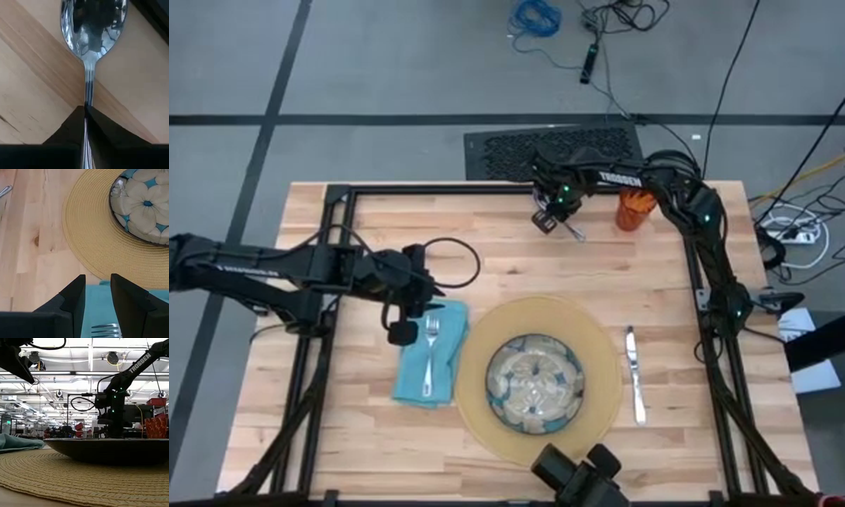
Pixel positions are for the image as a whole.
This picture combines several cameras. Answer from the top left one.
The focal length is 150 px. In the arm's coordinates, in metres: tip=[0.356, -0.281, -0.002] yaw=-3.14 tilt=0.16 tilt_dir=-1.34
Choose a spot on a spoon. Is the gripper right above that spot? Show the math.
Spoon: at (93, 32)
Going straight down, the gripper lands at: (83, 110)
Offset right in the picture ≈ 0.004 m
Offset up in the picture ≈ 0.053 m
Picture right, in the arm's axes = (cos(yaw), sin(yaw)) = (cos(-3.14), sin(-3.14)) = (-1.000, -0.002)
Picture up, in the arm's axes = (-sin(yaw), cos(yaw)) = (0.002, -1.000)
Move = offset right × picture right + offset up × picture up = 0.004 × (-1.000, -0.002) + 0.053 × (0.002, -1.000) = (-0.004, -0.053) m
Goal = tip + move = (0.356, -0.281) + (-0.004, -0.053) = (0.352, -0.334) m
Distance to move = √((-0.004)² + (-0.053)²) = 0.053 m
Lined up (within 0.02 m)? 0.053 ≥ 0.02, so no
